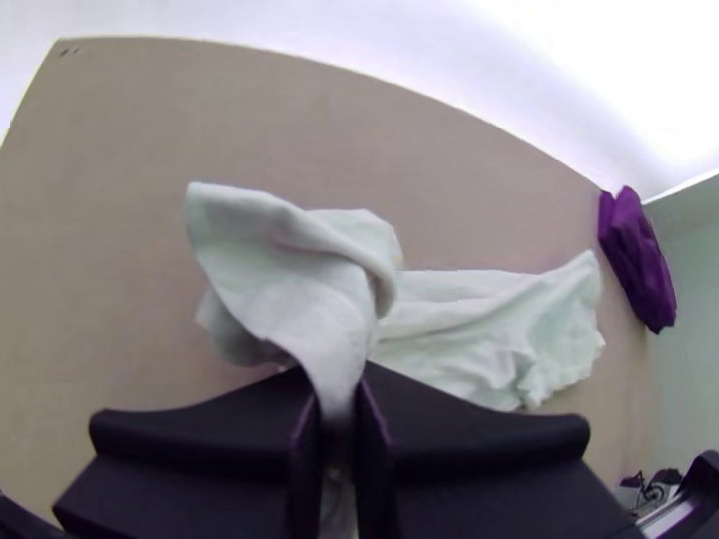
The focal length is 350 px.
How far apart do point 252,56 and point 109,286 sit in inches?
10.35

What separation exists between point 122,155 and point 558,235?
55.6cm

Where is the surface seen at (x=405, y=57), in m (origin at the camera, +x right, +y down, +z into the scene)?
(0.066, -0.284, 0.397)

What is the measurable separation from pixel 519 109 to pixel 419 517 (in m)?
0.628

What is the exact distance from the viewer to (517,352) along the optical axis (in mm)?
309

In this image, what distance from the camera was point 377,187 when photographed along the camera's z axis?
1.049 ft

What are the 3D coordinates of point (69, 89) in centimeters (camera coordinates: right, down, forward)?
(-26.2, -17.0, 19.8)

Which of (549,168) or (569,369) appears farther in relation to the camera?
(549,168)

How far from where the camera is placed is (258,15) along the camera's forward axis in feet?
0.998

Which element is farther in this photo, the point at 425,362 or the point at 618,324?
the point at 618,324

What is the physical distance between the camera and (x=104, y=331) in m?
0.184

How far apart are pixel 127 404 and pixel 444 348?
0.252 metres

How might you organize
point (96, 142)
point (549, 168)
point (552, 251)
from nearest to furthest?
point (96, 142) → point (552, 251) → point (549, 168)

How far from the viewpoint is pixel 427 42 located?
0.372 metres

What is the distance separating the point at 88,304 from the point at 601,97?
76.0 centimetres

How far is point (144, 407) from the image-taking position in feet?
0.609

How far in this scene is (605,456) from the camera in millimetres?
431

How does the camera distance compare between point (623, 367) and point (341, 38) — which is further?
point (623, 367)

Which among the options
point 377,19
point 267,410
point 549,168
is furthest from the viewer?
point 549,168

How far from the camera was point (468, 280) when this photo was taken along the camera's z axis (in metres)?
0.320

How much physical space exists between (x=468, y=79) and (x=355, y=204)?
0.315 m

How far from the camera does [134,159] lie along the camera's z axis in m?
0.220

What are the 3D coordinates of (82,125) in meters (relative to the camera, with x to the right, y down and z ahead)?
(-0.231, -0.125, 0.202)
